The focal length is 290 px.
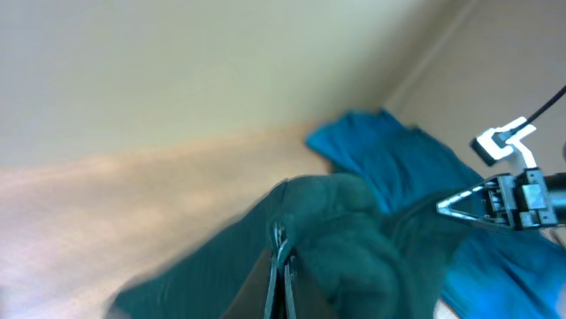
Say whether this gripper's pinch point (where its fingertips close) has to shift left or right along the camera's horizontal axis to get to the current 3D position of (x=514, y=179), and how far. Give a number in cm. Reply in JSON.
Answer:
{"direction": "right", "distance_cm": 26.6}

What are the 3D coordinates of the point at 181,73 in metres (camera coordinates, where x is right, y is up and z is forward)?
(-0.184, 0.155, 0.517)

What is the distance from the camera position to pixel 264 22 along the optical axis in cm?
53.3

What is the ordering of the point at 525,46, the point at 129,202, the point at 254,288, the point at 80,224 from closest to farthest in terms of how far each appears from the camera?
1. the point at 254,288
2. the point at 80,224
3. the point at 129,202
4. the point at 525,46

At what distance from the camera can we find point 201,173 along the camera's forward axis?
582 mm

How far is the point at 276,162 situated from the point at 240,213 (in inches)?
6.82

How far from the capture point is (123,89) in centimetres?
47.8

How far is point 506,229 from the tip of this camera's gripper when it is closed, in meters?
0.339

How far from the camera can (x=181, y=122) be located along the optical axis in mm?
599

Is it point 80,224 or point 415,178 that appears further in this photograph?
point 415,178

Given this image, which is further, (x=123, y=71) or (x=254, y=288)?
(x=123, y=71)

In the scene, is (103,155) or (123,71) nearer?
(123,71)

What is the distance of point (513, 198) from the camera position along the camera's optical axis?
319 millimetres

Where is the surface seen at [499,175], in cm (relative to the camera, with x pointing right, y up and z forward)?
(25.6, -1.9, 33.7)

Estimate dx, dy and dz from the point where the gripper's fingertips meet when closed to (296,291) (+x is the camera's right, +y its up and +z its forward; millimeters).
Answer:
(4, 4, -30)

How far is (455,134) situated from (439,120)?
0.200 ft

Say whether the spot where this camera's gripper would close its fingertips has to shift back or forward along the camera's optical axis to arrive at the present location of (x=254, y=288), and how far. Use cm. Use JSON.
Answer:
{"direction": "back", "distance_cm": 2.9}

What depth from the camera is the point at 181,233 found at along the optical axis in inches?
18.94

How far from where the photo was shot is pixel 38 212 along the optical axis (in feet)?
1.417

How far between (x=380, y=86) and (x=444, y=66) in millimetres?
193

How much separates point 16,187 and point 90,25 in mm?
284

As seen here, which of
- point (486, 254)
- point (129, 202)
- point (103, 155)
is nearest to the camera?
point (129, 202)

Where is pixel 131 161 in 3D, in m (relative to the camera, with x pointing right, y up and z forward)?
(-0.292, -0.003, 0.548)

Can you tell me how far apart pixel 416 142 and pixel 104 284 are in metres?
0.828

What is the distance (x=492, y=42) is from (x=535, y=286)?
60.9 centimetres

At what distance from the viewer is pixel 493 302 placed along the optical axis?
1.858 feet

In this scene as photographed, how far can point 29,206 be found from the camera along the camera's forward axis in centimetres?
43.3
